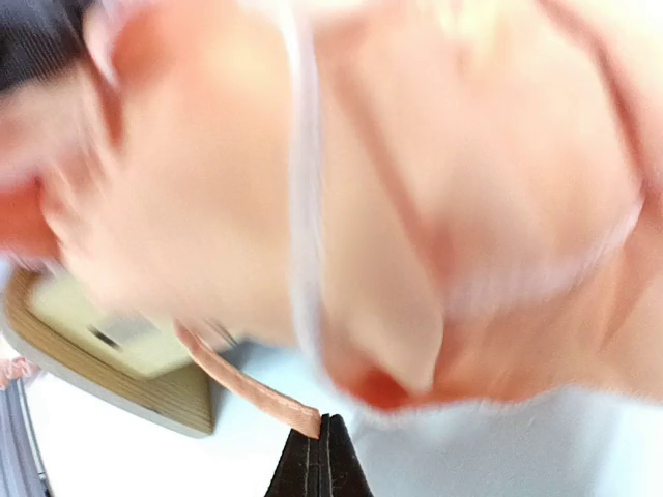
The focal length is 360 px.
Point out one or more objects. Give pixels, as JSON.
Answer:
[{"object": "thin orange tie", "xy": [250, 388]}]

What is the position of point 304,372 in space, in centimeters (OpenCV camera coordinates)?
(-0.9, 5.4, 14.9)

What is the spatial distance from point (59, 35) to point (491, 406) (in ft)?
0.523

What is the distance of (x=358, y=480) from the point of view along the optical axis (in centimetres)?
6.2

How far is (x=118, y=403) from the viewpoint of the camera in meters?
0.110

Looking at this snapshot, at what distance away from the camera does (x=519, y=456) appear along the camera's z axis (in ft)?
0.308

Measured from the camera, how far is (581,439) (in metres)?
0.087

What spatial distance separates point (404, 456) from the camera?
0.365 feet

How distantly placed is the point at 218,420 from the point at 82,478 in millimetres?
116

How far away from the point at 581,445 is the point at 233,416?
0.471 feet

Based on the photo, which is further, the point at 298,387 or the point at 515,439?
the point at 298,387

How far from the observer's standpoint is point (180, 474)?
13.7 centimetres

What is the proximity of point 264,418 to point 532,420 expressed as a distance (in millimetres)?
109

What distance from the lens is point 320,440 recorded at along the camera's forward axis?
76 mm

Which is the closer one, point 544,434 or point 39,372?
point 544,434

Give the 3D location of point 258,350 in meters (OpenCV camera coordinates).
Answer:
(-0.032, 0.049, 0.165)

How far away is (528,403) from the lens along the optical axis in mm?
103

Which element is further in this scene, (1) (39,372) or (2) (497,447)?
(1) (39,372)
